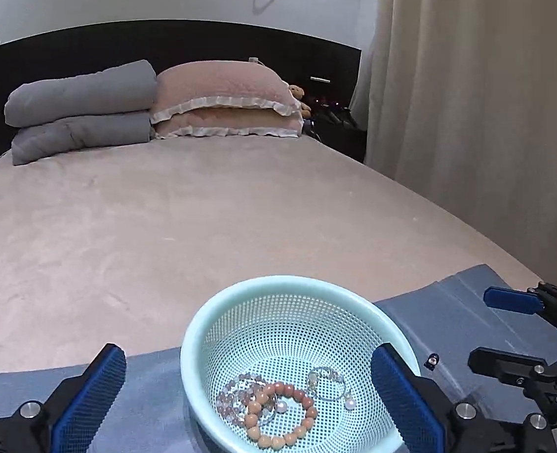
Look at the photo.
Along the viewing direction, how far away is the spot at pixel column 330, row 76? (in millimetres) Just the number. 1773
Along the viewing direction, how far away is the spot at pixel column 479, row 245? (in millimetres) Just the number. 673
Along the viewing direction, how far away is the spot at pixel column 266, row 142? (in millimetres) Just the number. 1213
Along the viewing direction, how far away is the spot at pixel column 119, row 47? (in millimetres) Just the number. 1155
Along the viewing direction, how far away is the spot at pixel column 267, row 45? (in millimetres) Just the number. 1519
